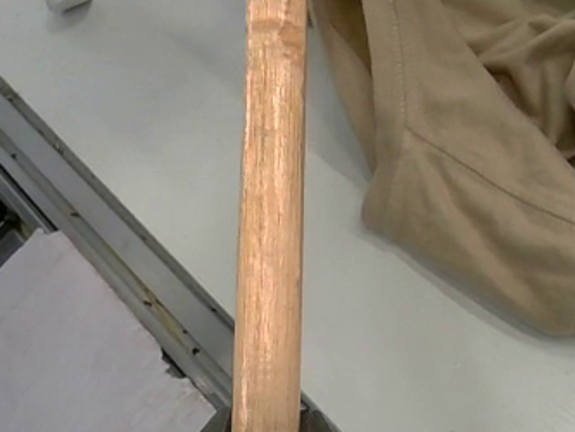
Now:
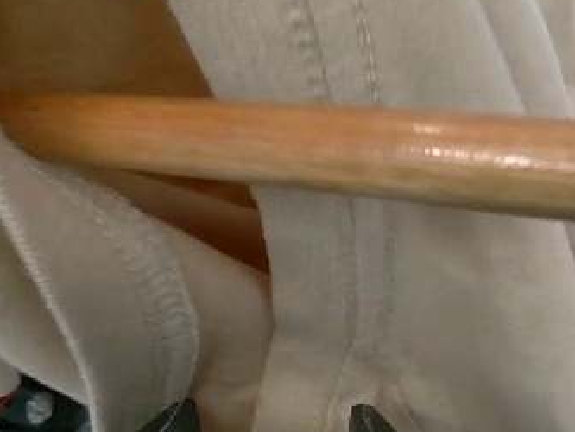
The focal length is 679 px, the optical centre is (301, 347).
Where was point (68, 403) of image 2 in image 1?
out of view
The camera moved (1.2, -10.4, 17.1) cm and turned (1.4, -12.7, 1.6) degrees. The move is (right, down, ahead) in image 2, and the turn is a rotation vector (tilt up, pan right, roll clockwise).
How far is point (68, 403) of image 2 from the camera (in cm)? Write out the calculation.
In image 1: out of view, so can't triangulate
Depth ~ 37.7 cm
